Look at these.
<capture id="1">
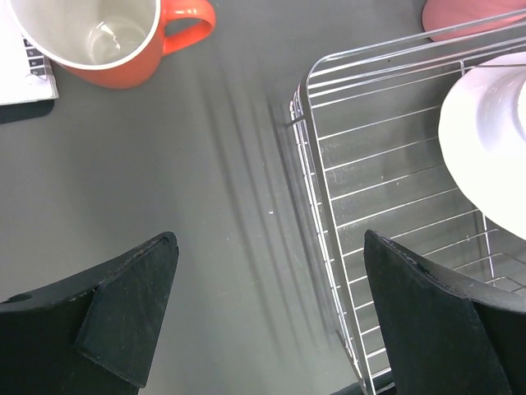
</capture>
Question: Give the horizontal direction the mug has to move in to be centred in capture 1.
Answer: right

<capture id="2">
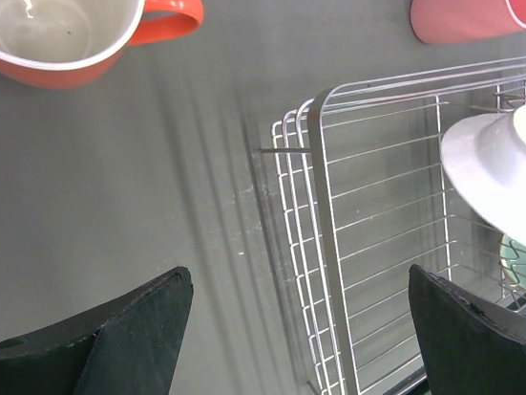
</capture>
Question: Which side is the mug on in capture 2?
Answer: right

